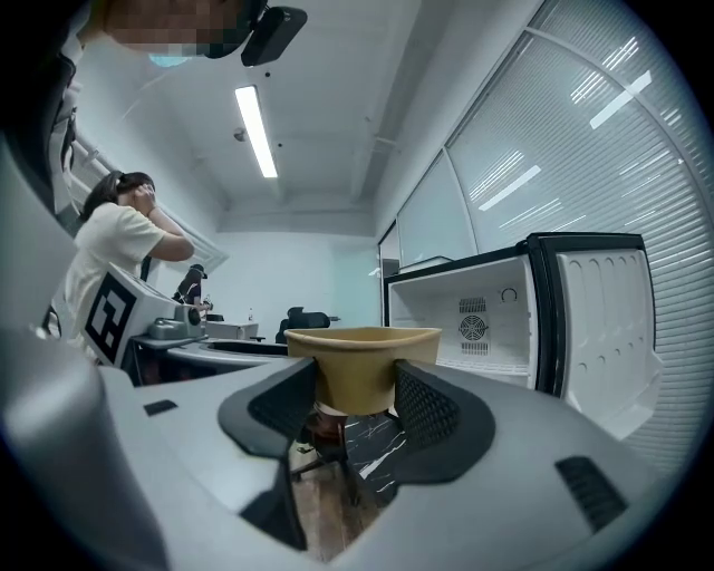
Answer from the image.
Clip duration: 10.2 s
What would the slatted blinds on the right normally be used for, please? Blocking light and giving privacy
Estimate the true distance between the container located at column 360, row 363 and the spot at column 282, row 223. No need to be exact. 11 feet
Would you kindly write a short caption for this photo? A gripper at work in a white room
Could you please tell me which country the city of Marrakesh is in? Morocco
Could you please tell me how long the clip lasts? 10.2 s
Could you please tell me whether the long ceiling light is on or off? The long ceiling light is on.
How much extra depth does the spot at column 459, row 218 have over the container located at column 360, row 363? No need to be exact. 3 feet
